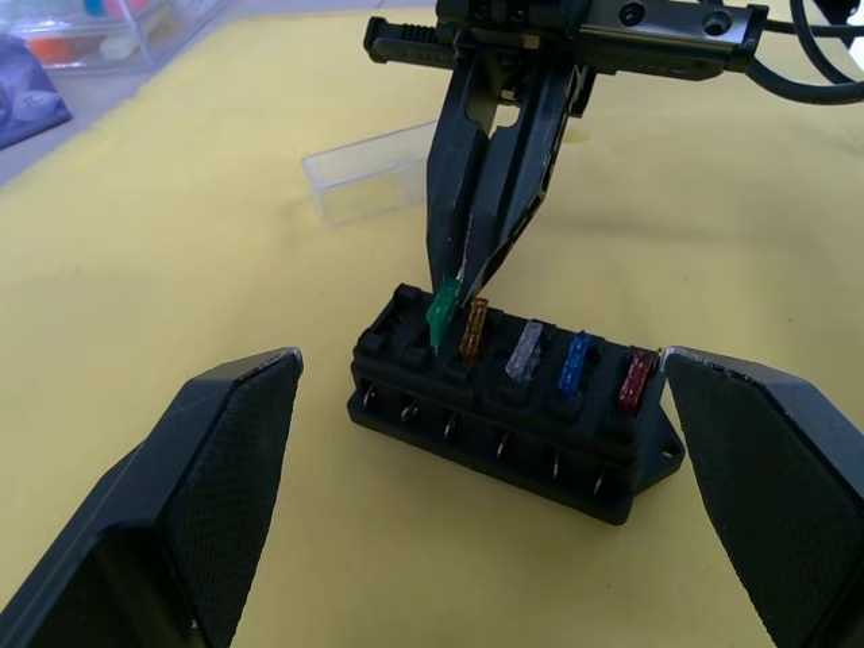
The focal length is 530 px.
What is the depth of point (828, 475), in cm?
6.1
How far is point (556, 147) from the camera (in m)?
0.16
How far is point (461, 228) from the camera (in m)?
0.16
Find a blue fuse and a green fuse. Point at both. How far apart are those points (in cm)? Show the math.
Blue fuse: pixel (569, 384), depth ≈ 14.9 cm
Green fuse: pixel (439, 313), depth ≈ 15.7 cm
Offset across the image ≈ 4.2 cm
Depth offset = 15.7 − 14.9 = 0.8 cm
Distance = √(offset across the image² + depth offset²) = √(4.2² + 0.8²) = 4.3 cm
